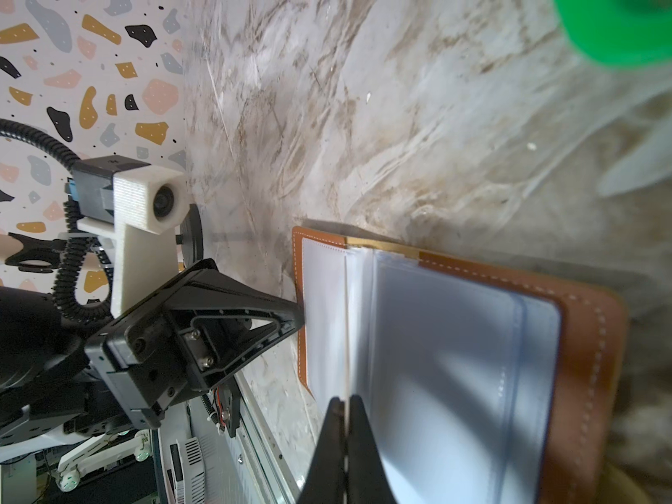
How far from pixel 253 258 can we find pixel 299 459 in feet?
0.531

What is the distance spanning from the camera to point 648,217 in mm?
60

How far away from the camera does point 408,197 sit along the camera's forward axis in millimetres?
114

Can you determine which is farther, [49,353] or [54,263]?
[54,263]

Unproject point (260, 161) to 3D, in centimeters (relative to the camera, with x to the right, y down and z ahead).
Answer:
(-6.4, -7.2, 24.2)

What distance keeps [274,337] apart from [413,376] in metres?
0.106

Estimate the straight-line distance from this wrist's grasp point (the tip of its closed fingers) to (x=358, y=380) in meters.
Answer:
0.045

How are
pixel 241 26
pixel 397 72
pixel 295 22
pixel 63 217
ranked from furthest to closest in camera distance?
pixel 63 217
pixel 241 26
pixel 295 22
pixel 397 72

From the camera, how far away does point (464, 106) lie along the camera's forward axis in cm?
9.2

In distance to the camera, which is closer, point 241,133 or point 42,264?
point 241,133

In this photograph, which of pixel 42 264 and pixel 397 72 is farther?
pixel 42 264

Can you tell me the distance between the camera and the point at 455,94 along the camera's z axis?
0.094 meters

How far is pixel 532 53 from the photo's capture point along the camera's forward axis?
0.075m

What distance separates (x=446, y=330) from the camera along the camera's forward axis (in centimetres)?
9.5

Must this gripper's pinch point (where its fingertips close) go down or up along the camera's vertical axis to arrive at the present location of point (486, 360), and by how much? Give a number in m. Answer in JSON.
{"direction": "up", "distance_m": 0.019}

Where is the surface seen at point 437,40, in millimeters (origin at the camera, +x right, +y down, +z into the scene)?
(36, -70, 99)

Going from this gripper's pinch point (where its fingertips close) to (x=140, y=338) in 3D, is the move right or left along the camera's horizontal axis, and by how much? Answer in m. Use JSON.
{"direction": "left", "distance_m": 0.110}

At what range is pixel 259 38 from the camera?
0.732 ft

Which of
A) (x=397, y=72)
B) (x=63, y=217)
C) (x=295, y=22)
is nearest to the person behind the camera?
(x=397, y=72)

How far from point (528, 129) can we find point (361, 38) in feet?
0.295

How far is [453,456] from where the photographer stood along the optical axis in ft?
0.316

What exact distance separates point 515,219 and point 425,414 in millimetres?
73

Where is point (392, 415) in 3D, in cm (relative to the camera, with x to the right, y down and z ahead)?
(2.4, 6.5, 12.0)

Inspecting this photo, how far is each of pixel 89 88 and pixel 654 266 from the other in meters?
0.711

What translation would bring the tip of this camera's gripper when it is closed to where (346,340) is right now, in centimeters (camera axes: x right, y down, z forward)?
(0.3, -0.8, 5.0)

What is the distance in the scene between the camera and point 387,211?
12.5cm

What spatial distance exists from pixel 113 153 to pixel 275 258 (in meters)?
0.510
